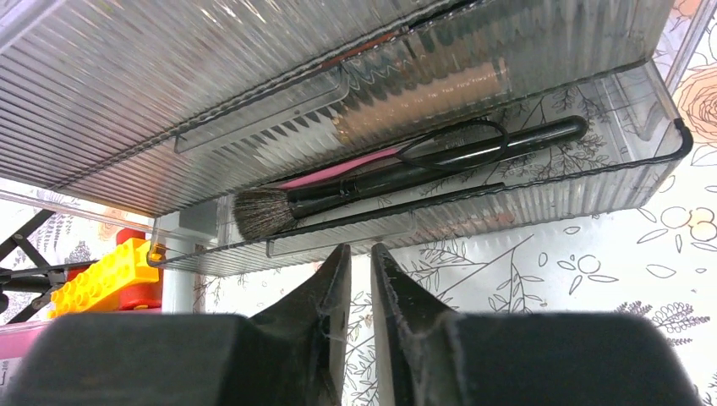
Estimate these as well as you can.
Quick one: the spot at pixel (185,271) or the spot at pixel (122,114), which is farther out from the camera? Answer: The spot at pixel (185,271) lies farther out.
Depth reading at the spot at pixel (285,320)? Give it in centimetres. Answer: Its depth is about 7 cm.
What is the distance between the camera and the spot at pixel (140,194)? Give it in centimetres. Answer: The depth is 17 cm.
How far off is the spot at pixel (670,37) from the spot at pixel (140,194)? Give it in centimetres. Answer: About 26 cm, straight-line.
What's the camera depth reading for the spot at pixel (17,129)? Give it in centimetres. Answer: Close to 12 cm.
